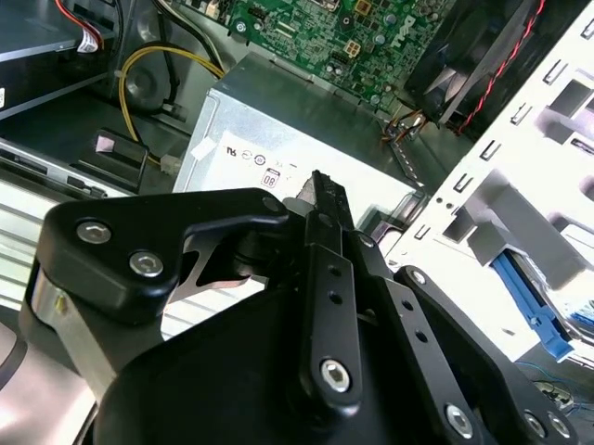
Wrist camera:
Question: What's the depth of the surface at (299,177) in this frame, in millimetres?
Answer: approx. 220 millimetres

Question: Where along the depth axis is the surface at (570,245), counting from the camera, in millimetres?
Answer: approx. 287 millimetres

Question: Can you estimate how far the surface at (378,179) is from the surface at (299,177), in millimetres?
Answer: approx. 47 millimetres

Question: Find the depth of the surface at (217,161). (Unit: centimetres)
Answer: approx. 21.6 centimetres

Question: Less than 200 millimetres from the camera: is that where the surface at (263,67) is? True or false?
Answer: false

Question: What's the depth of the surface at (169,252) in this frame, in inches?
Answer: approx. 3.1 inches

